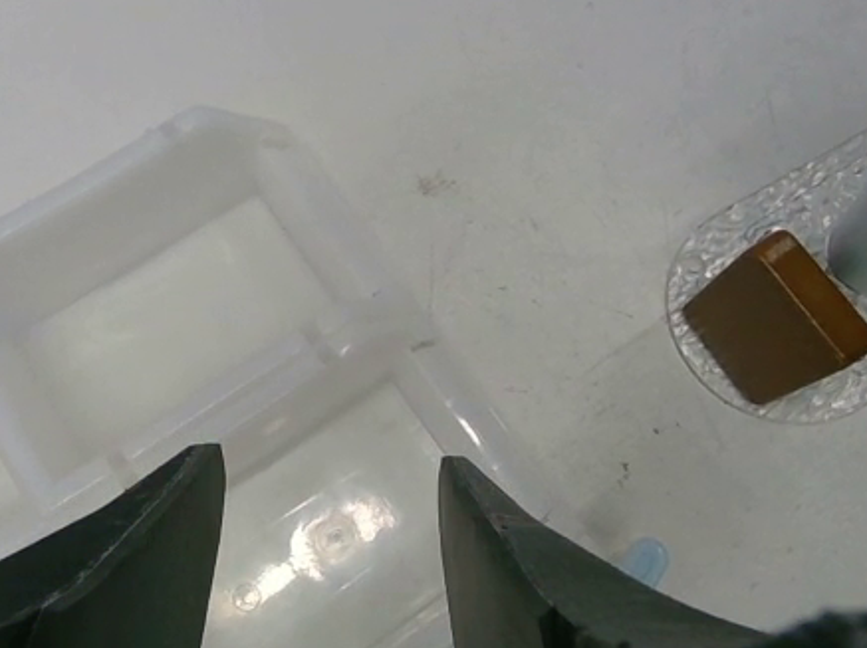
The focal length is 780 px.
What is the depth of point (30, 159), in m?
0.419
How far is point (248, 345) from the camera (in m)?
0.390
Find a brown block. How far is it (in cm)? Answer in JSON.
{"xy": [774, 320], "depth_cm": 32.4}
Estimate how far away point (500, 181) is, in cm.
40.8
